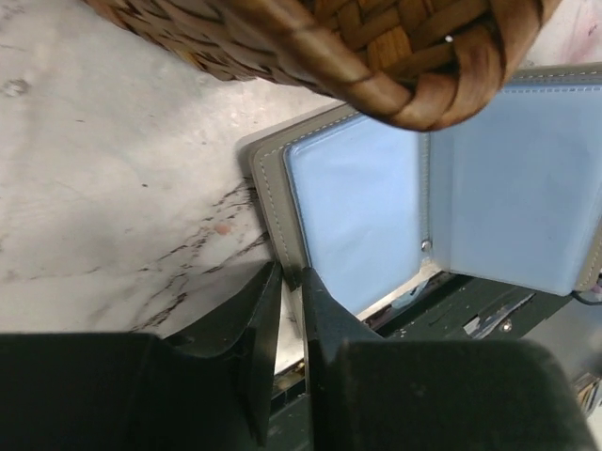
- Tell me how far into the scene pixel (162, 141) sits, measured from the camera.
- The depth is 0.108 meters.
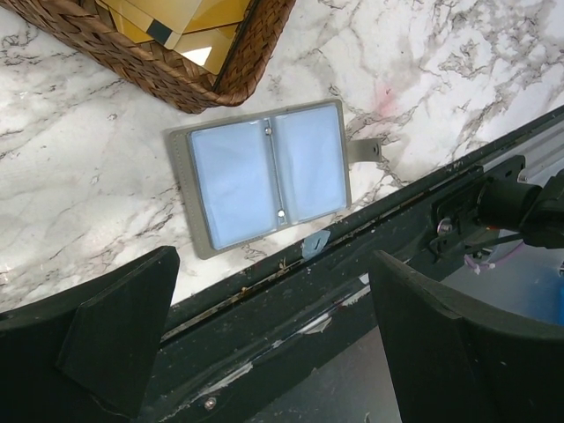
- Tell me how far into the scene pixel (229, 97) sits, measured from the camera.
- The depth is 0.184 meters.
